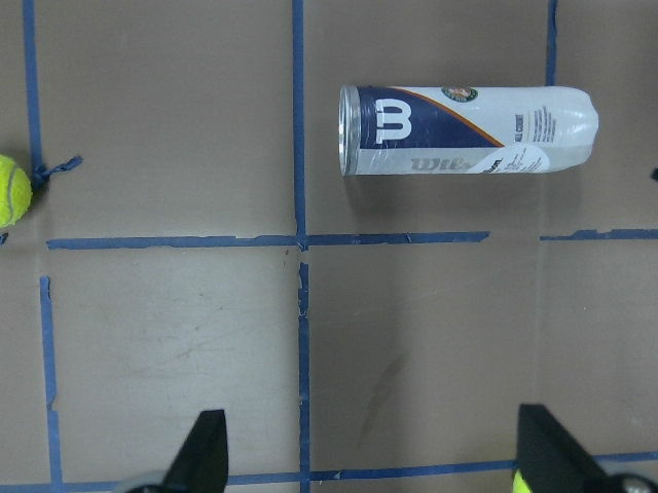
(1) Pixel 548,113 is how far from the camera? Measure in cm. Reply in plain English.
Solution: Pixel 548,113 lies at roughly 39.6 centimetres from the camera.
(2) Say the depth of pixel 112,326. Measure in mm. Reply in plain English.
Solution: In this image, the depth of pixel 112,326 is roughly 453 millimetres.
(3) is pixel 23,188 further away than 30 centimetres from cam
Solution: Yes.
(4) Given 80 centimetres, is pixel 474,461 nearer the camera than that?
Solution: Yes.
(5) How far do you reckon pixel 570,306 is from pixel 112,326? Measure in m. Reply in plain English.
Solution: distance from pixel 570,306 to pixel 112,326 is roughly 0.453 metres
